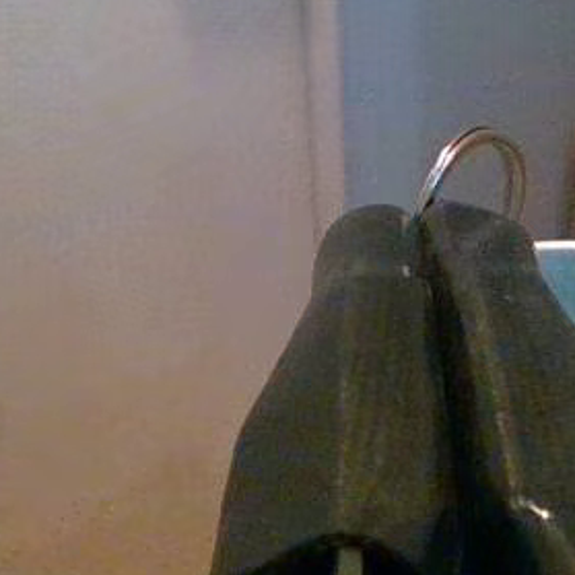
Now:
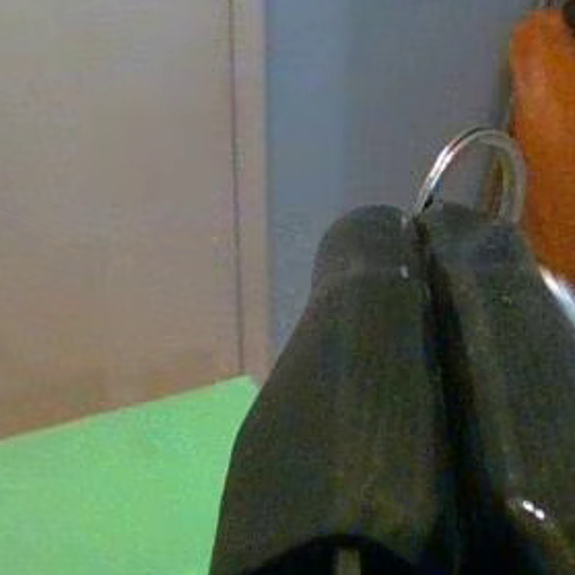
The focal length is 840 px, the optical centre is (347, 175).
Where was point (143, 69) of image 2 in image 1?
[230, 197]
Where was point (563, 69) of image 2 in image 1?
out of view
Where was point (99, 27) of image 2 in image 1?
[189, 162]
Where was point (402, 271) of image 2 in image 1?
on the gripper
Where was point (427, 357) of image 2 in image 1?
on the gripper
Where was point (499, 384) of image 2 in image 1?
on the gripper
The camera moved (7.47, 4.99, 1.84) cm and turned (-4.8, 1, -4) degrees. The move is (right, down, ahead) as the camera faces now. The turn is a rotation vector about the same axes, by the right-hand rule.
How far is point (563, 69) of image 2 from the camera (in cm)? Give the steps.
In image 1: out of view, so can't triangulate
Estimated depth ≈ 93.4 cm
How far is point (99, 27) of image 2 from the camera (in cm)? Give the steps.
In image 1: (189, 162)
Lens distortion: small
Corrected for the turn = (189, 162) rotated by (4.8, -1, 4) degrees = (177, 80)
Disparity in x = 177 − 99 = 78 px
Pixels from centre = 177 − 347 = -170 px
Depth = (focal length × move right − pixels from centre × move ahead) / disparity = (840 × 7.47 − (-170) × 1.84) / 78 = (6274.8 − (-312.8)) / 78 = 6587.6 / 78 = 84.5 cm
